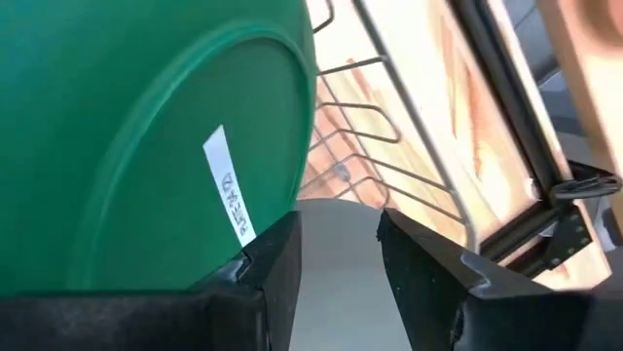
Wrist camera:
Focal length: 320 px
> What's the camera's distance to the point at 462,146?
It's 0.327 m away.
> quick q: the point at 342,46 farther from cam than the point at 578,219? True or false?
false
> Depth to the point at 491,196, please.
About 0.352 m.
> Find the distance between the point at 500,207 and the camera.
Roughly 0.358 m from the viewpoint.
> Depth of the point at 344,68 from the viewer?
About 0.283 m from the camera.
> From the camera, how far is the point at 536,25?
The depth is 0.315 m.
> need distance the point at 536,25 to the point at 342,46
Looks like 0.207 m.
